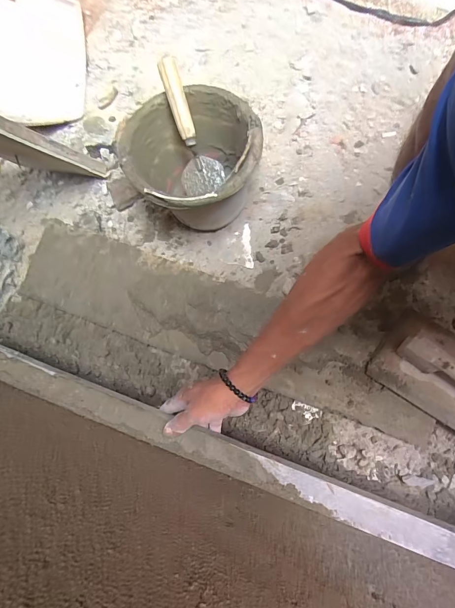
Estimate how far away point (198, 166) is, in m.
0.583
